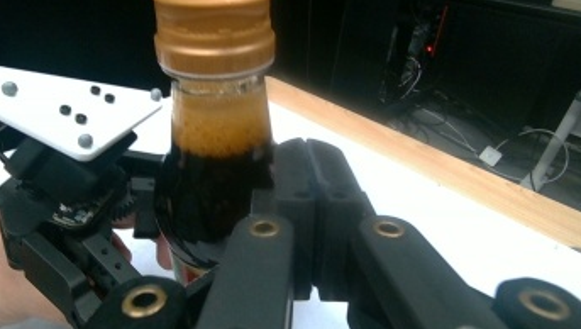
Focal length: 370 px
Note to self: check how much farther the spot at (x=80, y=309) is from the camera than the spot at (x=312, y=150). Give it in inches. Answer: roughly 1.9 inches
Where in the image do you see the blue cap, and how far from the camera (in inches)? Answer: not in frame
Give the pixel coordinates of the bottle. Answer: (x=214, y=126)
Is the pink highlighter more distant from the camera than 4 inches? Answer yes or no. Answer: not in the image
